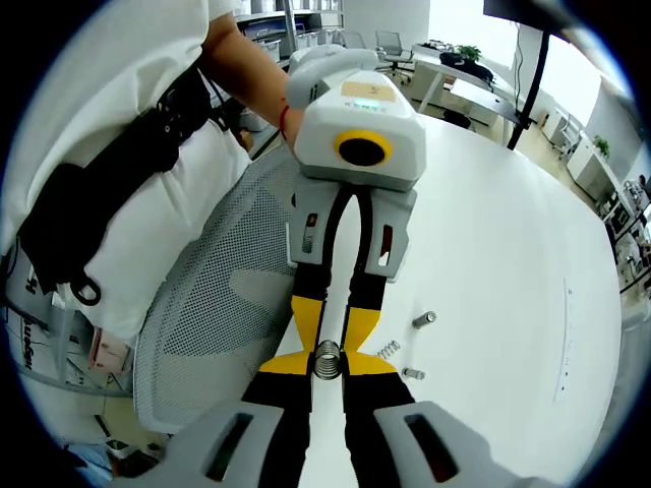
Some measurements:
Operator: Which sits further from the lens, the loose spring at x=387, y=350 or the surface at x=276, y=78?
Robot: The loose spring at x=387, y=350
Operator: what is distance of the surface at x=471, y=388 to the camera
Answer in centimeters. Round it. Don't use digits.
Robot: Twenty-two centimetres
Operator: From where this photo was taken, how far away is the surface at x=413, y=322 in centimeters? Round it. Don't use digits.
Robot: Twenty-eight centimetres
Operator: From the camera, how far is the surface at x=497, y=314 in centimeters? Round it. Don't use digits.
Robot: Twenty-seven centimetres
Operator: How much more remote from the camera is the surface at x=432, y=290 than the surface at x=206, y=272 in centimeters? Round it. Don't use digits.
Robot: Seven centimetres
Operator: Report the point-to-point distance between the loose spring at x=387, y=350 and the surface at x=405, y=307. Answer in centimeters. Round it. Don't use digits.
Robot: Seven centimetres
